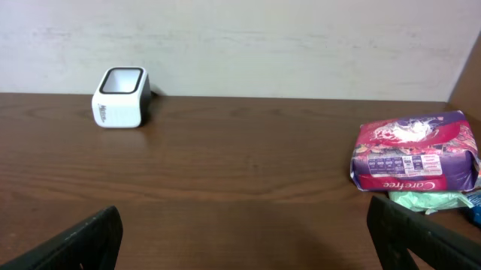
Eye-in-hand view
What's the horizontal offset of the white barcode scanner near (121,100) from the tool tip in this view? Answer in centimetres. Probably 21 cm to the left.
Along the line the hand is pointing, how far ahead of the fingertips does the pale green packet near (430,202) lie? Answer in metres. Roughly 0.16 m ahead of the tips.
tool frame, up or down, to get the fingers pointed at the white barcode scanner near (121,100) Shift down.
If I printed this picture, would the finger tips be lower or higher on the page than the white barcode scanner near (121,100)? The finger tips are lower in the picture.
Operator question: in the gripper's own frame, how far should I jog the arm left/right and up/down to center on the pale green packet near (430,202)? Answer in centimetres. Go 23 cm to the right and 13 cm down.
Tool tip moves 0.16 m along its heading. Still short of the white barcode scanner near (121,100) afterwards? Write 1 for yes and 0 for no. 1
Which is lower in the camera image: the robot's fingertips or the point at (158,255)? The point at (158,255) is lower in the camera image.
